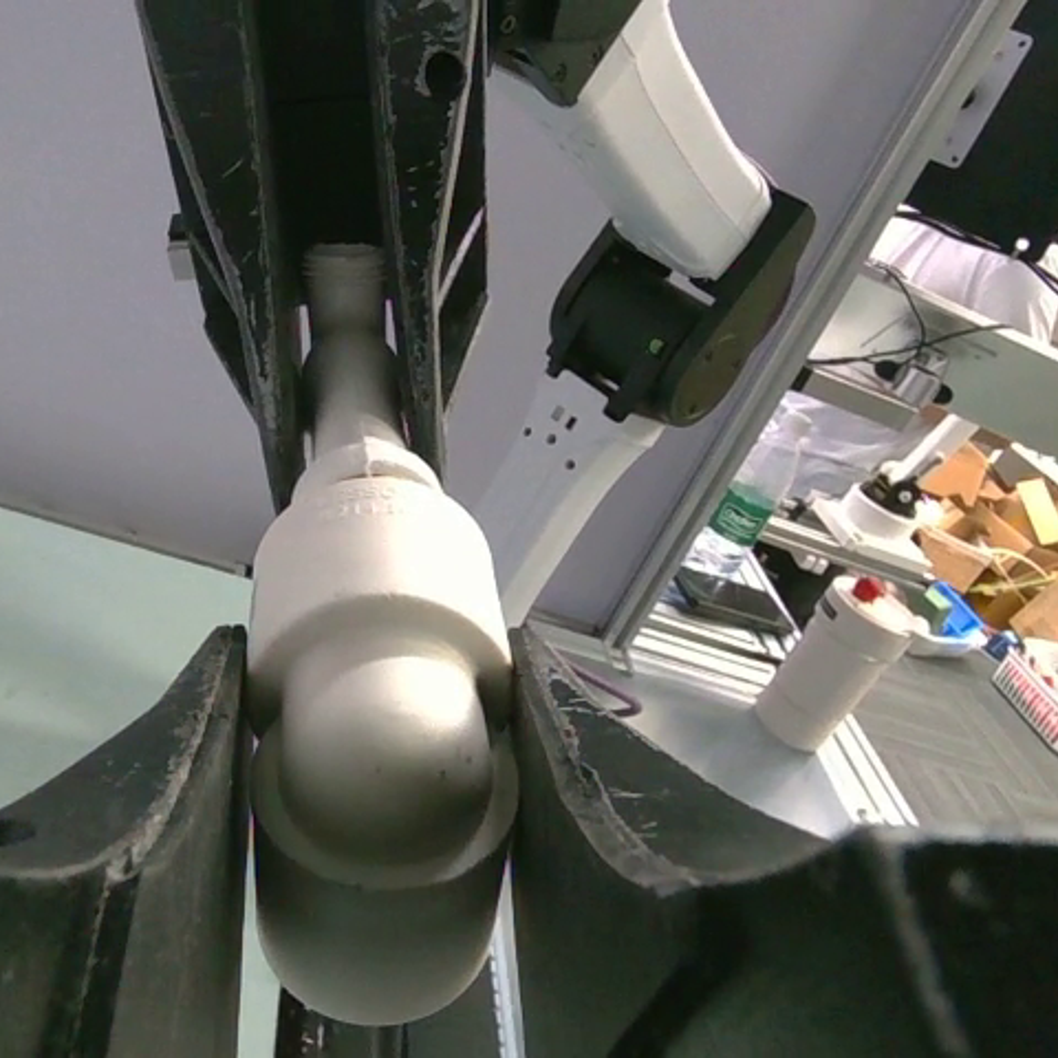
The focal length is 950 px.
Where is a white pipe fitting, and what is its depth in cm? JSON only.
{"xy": [378, 655], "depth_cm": 11.7}
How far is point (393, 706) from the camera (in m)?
0.112
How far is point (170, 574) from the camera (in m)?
0.822
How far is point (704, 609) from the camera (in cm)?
112.3
